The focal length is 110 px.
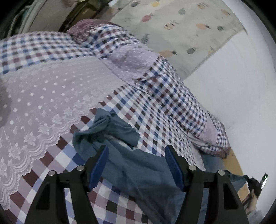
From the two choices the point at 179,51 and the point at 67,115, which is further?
the point at 179,51

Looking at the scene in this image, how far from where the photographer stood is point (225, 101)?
1.006 metres

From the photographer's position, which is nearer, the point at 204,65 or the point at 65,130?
the point at 65,130

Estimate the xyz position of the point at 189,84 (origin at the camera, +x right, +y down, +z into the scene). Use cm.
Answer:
(59.3, -38.4, 103.5)

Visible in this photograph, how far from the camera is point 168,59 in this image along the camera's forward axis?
3.113 feet

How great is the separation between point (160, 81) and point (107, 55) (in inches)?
14.13

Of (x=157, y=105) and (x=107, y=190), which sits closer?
(x=107, y=190)

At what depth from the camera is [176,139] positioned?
57.4 centimetres

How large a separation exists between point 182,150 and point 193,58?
0.952 metres

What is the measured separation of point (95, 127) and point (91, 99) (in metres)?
0.133

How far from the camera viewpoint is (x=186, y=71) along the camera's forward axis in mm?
972

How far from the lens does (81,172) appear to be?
6.5 centimetres

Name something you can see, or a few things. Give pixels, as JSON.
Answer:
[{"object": "blue garment", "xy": [138, 165]}]

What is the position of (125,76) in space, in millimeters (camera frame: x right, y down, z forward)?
(-61, -247, 578)

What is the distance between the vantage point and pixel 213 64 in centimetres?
84.2

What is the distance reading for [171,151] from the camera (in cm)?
9.7

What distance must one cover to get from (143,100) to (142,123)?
0.190 metres

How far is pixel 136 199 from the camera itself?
19.7 centimetres
